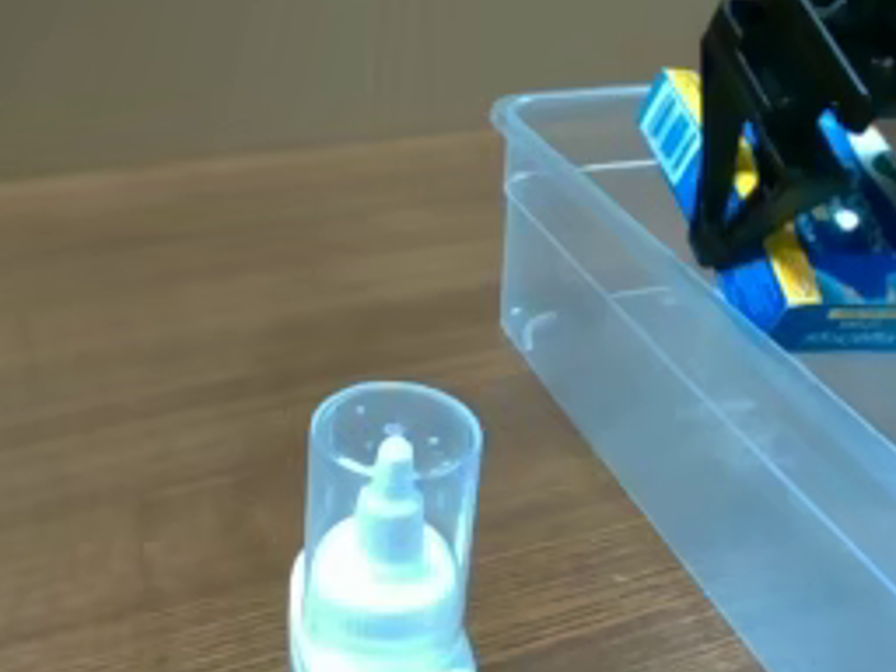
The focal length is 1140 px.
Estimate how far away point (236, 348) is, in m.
0.472
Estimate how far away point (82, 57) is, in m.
0.584
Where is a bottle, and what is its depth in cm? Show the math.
Location: (379, 575)
Edges: (291, 643), (466, 645)
Size in pixels = √((466 - 291)² + (645 - 643)²) = 175 px
Actual size ≈ 3.0 cm
Depth = focal length · actual size / size in pixels = 1140 · 3.0 / 175 = 19.5 cm
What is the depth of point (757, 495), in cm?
32.0
